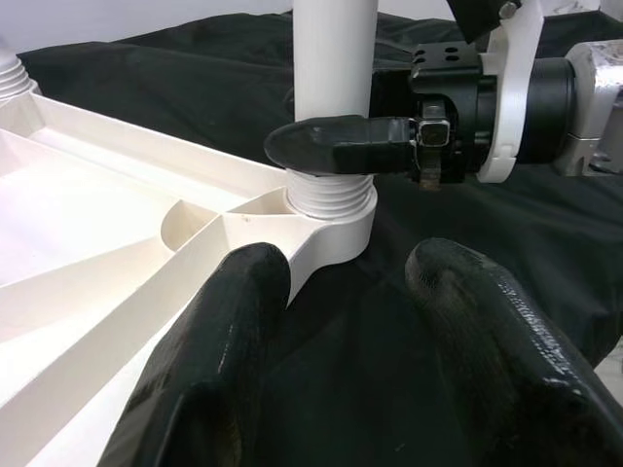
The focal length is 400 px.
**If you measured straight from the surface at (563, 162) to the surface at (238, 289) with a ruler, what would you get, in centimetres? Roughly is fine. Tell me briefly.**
About 16 centimetres.

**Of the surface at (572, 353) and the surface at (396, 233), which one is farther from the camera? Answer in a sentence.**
The surface at (396, 233) sits farther back.

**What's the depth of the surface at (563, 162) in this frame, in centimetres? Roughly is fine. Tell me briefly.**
About 17 centimetres.

